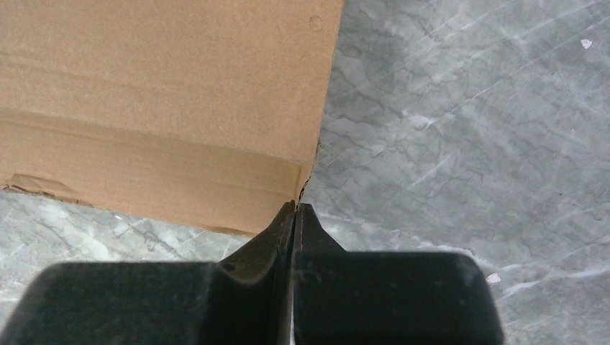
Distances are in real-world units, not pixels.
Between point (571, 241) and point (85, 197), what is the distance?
0.28m

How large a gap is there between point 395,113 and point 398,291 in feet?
0.47

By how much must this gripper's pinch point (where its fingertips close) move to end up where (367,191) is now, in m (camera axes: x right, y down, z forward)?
(0.038, -0.007, 0.025)

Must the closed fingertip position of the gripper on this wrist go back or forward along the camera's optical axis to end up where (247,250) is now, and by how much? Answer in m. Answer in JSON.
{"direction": "back", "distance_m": 0.063}

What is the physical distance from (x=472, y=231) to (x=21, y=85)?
0.21 m

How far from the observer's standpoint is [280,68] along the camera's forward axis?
101 millimetres

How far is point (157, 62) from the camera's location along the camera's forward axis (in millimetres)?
101

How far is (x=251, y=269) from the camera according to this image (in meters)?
0.07

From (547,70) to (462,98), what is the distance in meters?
0.04

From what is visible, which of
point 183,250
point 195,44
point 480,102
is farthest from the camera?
point 183,250

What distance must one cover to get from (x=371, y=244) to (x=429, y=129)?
0.239 feet

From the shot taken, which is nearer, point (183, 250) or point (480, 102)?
point (480, 102)

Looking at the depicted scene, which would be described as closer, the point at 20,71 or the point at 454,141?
the point at 20,71

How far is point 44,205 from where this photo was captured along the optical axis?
0.18 metres

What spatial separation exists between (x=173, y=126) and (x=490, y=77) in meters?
0.15

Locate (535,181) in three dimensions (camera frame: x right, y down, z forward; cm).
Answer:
(12.3, 0.6, 17.0)

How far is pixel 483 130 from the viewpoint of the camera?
163 millimetres

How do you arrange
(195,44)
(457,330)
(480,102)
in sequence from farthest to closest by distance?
(480,102), (195,44), (457,330)

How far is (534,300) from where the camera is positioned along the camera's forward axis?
19.1 cm

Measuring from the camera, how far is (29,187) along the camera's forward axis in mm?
176

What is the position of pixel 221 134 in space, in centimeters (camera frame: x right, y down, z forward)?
(-3.0, -1.3, 10.6)

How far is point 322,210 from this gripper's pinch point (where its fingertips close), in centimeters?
3.2

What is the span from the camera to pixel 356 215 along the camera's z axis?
179 millimetres

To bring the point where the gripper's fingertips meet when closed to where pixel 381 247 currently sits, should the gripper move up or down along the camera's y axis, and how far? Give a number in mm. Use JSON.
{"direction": "down", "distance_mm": 27}

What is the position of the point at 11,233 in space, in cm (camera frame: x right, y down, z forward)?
(-18.4, 3.9, 19.0)

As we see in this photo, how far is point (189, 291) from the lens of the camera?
3.1 centimetres

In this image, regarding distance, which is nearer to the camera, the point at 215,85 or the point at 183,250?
the point at 215,85
